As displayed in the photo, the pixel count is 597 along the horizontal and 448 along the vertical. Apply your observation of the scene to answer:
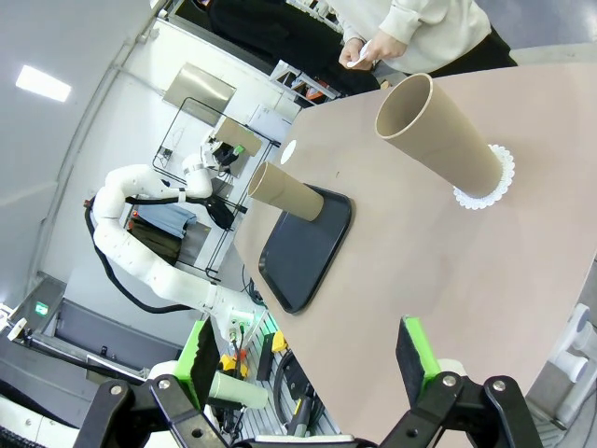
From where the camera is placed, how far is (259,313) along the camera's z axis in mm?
1147

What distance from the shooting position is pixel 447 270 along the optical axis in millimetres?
395

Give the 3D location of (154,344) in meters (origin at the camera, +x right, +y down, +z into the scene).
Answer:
(-2.287, 1.738, 4.792)

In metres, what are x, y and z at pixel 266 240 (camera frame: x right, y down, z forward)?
(-0.098, 0.018, 0.990)

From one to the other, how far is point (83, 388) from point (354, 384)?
376.4 centimetres

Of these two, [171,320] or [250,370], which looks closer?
[250,370]

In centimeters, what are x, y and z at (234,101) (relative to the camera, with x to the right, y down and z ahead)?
(-88.6, -180.5, 429.7)

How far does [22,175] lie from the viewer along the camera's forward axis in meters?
2.542

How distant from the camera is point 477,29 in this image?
2.125 ft

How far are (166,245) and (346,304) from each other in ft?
13.271

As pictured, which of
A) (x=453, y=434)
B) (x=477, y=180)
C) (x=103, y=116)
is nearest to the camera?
(x=453, y=434)

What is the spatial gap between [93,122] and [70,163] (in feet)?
2.091

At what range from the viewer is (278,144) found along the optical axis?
4.437m

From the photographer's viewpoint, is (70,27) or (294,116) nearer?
(70,27)

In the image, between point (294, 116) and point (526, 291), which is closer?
point (526, 291)

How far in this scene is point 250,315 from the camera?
3.774 feet

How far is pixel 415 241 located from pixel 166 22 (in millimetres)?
4763

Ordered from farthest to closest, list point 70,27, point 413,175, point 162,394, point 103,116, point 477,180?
1. point 103,116
2. point 70,27
3. point 413,175
4. point 477,180
5. point 162,394

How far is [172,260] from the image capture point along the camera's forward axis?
4.220 m

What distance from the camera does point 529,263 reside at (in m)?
0.296

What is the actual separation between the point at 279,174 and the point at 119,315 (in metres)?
4.517

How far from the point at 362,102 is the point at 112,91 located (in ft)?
13.779

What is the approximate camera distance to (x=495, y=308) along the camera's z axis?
1.027 feet
